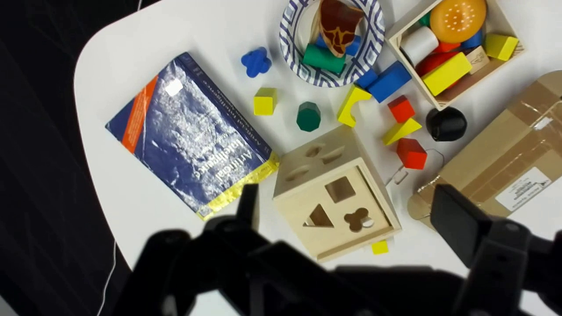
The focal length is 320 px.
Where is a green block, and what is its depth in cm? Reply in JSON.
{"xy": [308, 116], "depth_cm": 51.5}
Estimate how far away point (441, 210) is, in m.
0.151
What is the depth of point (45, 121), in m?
1.529
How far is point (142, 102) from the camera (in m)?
0.515
